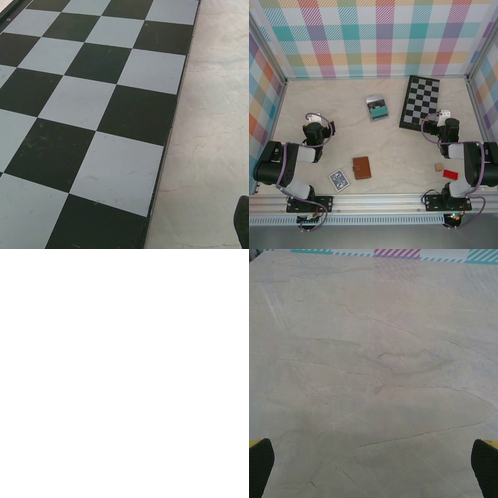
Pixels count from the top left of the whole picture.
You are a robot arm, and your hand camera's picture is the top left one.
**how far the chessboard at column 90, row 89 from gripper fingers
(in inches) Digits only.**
3.8

